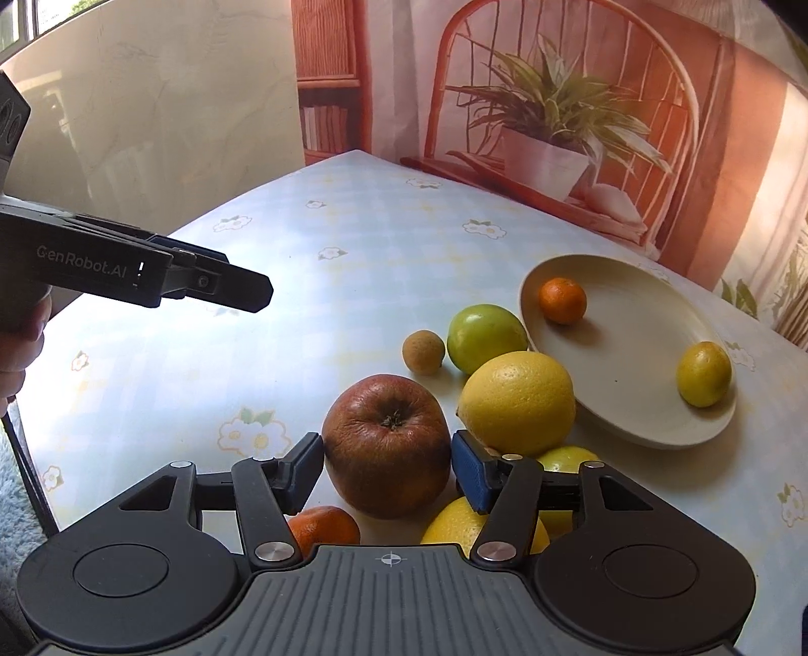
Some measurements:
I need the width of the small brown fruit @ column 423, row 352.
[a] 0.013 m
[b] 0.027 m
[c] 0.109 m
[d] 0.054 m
[b] 0.027 m
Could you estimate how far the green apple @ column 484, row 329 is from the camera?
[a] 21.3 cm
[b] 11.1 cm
[a] 21.3 cm
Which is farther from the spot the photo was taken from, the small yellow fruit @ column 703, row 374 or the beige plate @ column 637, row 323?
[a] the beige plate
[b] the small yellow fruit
[a] the beige plate
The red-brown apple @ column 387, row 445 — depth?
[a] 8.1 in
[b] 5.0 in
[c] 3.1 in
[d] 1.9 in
[b] 5.0 in
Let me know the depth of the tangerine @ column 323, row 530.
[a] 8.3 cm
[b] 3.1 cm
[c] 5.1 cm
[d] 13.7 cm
[d] 13.7 cm
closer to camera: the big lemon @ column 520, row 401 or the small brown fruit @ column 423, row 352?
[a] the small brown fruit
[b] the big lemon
[b] the big lemon
